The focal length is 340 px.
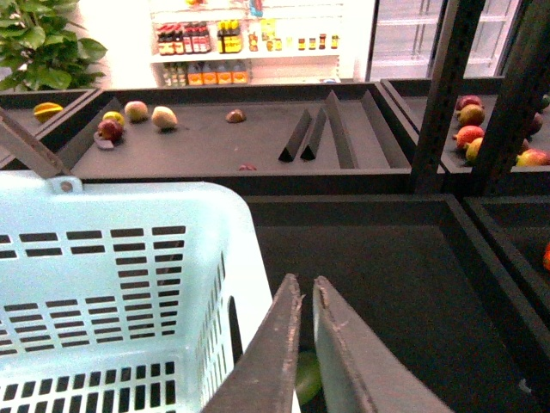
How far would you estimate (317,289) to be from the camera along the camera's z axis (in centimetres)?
8.8

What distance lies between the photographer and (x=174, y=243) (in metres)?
0.277

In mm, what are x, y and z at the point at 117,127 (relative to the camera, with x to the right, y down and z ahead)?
(-557, -292, 1200)

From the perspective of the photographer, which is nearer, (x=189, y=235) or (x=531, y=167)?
(x=189, y=235)

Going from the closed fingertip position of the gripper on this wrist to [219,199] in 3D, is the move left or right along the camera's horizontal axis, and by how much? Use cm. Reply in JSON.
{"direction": "left", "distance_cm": 5.0}

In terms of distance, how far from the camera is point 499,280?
55.5 cm

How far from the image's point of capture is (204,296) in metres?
0.307

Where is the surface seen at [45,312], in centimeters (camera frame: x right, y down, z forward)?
(-19.5, 8.7, 28.8)

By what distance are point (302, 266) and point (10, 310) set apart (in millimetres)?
490

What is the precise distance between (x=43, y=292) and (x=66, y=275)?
0.026m

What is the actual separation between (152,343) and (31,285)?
0.132 m

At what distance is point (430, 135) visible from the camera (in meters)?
0.688

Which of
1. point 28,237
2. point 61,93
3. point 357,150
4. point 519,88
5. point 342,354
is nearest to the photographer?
point 342,354

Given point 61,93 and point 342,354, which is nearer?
point 342,354

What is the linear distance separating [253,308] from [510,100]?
690 mm

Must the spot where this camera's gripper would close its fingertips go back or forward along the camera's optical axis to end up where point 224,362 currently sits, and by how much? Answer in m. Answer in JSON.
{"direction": "forward", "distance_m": 0.134}

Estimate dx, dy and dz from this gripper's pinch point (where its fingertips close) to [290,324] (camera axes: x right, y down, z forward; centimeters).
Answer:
(-0.5, 0.2, -2.7)

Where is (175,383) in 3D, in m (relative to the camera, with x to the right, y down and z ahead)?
(-0.100, 0.174, 0.342)

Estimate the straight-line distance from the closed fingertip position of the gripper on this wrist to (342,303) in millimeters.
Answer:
21

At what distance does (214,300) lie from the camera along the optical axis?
0.912 feet

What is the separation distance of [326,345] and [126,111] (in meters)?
1.476

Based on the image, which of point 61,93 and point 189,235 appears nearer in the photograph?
point 189,235

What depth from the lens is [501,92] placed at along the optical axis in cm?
66.3

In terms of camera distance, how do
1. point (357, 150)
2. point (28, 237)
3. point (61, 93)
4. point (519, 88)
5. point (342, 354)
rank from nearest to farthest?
point (342, 354) < point (28, 237) < point (519, 88) < point (357, 150) < point (61, 93)

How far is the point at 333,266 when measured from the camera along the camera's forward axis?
26.88 inches

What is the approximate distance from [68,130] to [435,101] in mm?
1182

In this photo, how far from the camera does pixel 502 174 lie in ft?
2.372
